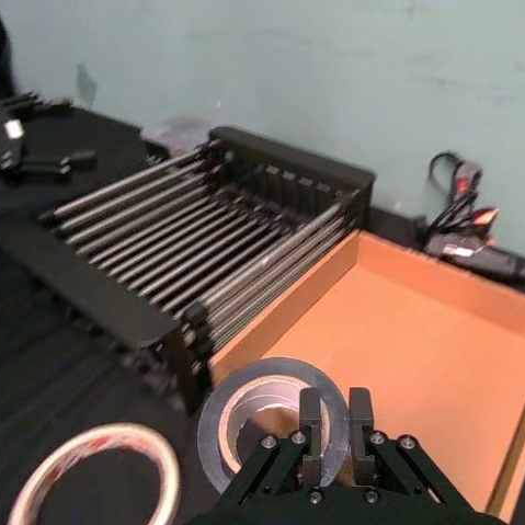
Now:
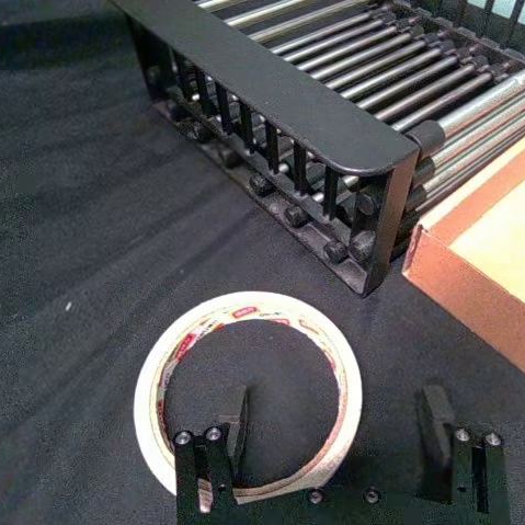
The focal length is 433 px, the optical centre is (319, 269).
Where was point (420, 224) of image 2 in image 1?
[210, 362]
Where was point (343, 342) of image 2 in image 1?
[170, 450]
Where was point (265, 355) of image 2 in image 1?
[114, 472]
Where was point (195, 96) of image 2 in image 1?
hidden
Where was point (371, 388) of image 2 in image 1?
[188, 480]
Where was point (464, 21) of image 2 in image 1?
[271, 198]
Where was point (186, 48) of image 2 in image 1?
[45, 274]
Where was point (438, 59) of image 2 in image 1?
[253, 229]
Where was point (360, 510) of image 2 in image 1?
on the gripper
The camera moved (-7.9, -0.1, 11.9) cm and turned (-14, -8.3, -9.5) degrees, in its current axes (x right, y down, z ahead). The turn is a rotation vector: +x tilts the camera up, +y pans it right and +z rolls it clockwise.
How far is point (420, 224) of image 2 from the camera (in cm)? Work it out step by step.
Match in image 1: (210, 362)
Lens distortion: small
Corrected for the turn = (210, 362) rotated by (14, 8.3, 9.5) degrees = (272, 241)
Shift in x = 272 - 420 = -148 px
Pixels from centre = 272 - 319 = -47 px
Depth = (focal length * move right - pixels from centre * move ahead) / shift = (433 * (-7.9) - (-47) * 11.9) / (-148) = (-3420.7 - (-559.3)) / (-148) = -2861.4 / (-148) = 19.3 cm
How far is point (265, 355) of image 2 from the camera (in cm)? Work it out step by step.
Match in image 1: (114, 472)
Lens distortion: small
Corrected for the turn = (114, 472) rotated by (14, 8.3, 9.5) degrees = (179, 321)
Shift in x = 179 - 265 = -86 px
Pixels from centre = 179 - 319 = -140 px
Depth = (focal length * move right - pixels from centre * move ahead) / shift = (433 * (-7.9) - (-140) * 11.9) / (-86) = (-3420.7 - (-1666)) / (-86) = -1754.7 / (-86) = 20.4 cm
